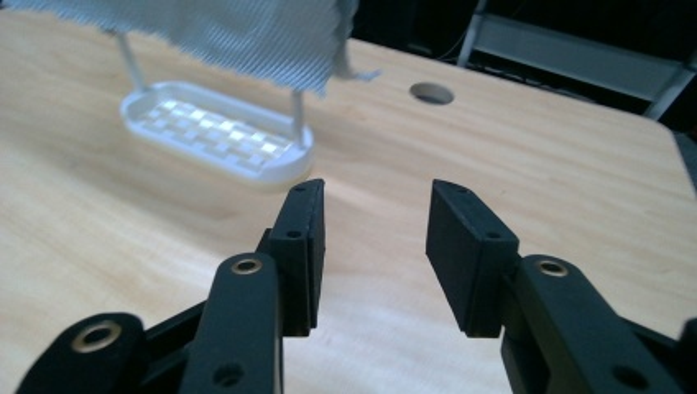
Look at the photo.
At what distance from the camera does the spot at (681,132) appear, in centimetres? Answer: Depth: 167.3 centimetres.
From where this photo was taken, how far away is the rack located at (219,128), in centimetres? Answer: Roughly 29.7 centimetres from the viewpoint.
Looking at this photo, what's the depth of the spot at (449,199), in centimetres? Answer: It's about 9.1 centimetres away.
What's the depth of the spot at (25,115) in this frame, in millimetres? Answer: 309 millimetres, roughly.
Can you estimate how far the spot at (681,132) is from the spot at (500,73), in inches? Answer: Best guess: 34.1 inches.
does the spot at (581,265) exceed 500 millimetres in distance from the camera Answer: No
